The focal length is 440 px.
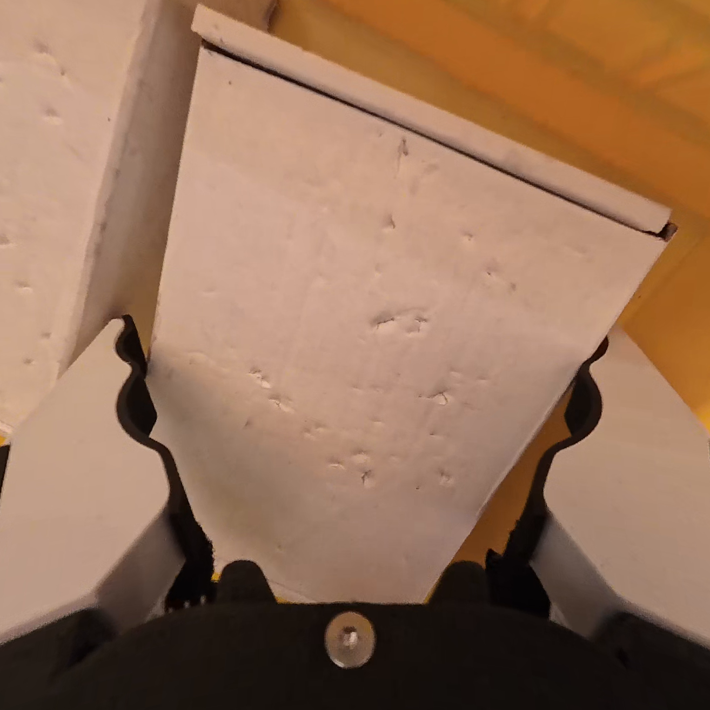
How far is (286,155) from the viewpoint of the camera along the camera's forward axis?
0.305ft

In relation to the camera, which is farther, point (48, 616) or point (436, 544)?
point (436, 544)

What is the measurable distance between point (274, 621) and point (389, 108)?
0.09 meters

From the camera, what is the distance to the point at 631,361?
9.9cm

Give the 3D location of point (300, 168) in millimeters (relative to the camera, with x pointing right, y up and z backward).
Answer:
(-12, 41, -94)

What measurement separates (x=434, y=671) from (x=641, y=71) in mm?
97

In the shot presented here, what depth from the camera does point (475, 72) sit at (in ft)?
0.37

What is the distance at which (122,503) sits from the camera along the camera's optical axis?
72mm

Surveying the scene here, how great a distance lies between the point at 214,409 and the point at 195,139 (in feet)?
0.23

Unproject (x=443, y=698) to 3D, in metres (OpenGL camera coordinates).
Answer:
(0.009, -0.036, -0.047)

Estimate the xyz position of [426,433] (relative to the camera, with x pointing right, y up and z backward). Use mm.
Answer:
(20, -21, -121)

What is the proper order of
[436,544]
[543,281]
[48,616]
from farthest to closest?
[436,544], [543,281], [48,616]

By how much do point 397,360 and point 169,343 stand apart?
0.06 m

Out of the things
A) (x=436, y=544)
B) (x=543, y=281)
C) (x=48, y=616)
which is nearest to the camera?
(x=48, y=616)

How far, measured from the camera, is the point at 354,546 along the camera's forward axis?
0.14m

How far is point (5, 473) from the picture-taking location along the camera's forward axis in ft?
0.25

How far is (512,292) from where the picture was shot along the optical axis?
0.325 ft

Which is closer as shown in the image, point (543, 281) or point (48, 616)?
point (48, 616)

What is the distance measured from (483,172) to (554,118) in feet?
0.15

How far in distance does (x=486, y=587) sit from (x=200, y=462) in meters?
0.10

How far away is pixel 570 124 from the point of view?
0.369ft

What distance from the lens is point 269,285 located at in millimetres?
107
